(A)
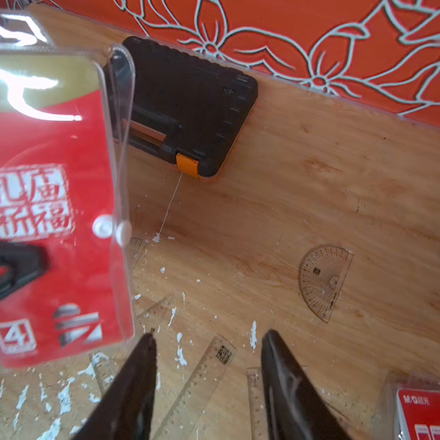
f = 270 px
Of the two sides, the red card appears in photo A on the right.
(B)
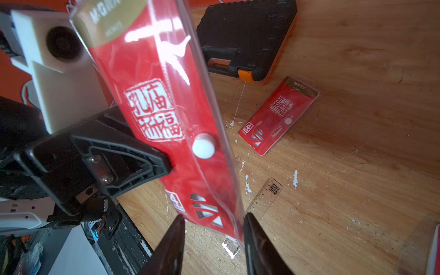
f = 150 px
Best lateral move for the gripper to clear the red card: left.
